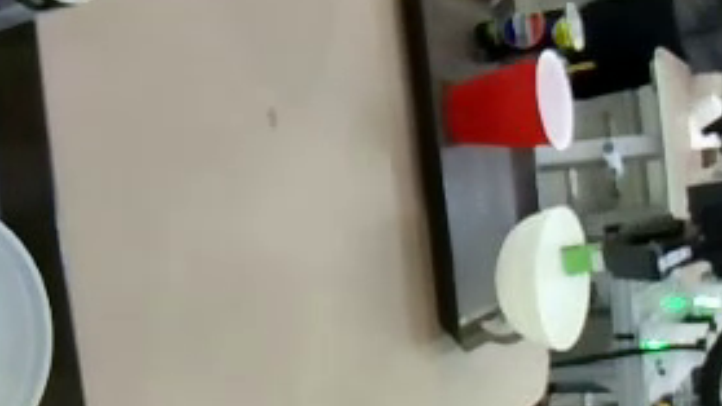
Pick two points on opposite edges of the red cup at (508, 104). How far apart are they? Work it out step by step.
Actual span ≈ 8.1 cm
Edges: (506, 65), (511, 145)
Span in the image = √((511 − 506)² + (145 − 65)²) = 80 px
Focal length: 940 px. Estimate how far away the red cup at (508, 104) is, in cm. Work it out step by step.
Depth = focal length × actual span / span in the image = 940 × 8.1 / 80 = 95.2 cm
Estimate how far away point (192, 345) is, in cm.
59.5
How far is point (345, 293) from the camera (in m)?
0.763
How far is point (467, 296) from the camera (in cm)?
96.8
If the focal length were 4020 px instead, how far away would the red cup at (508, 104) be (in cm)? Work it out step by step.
Depth = focal length × actual span / span in the image = 4020 × 8.1 / 80 = 407.0 cm
